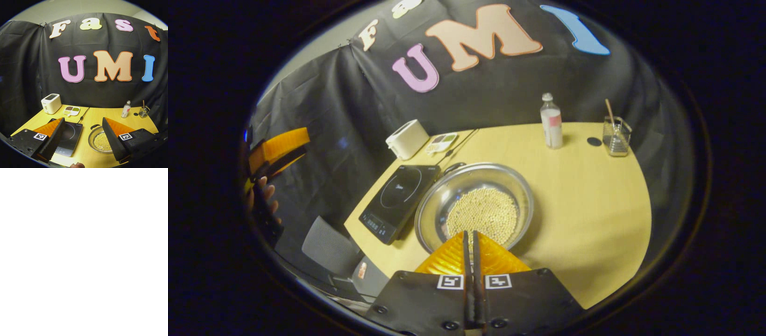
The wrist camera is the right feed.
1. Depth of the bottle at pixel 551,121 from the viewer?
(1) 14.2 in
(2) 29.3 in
1
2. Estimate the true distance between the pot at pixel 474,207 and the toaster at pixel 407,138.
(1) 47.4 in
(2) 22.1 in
2
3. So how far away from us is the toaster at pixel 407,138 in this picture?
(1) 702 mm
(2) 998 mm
1
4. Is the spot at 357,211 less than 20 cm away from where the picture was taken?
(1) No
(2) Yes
1
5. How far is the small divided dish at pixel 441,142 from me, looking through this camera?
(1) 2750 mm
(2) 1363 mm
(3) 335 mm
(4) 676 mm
4
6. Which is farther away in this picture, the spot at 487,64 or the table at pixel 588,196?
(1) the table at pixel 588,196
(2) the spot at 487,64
2
